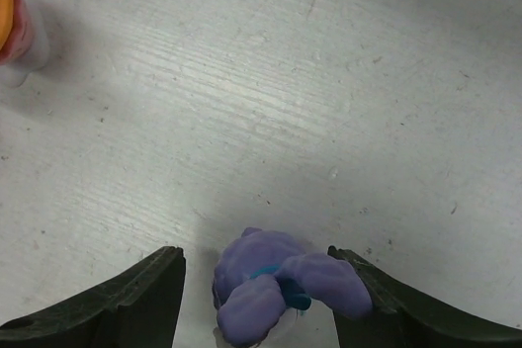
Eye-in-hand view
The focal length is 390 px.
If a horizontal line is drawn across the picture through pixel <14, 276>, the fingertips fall above it.
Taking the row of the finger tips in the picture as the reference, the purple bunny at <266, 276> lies below it.
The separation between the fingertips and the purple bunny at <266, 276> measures 1.6 inches.
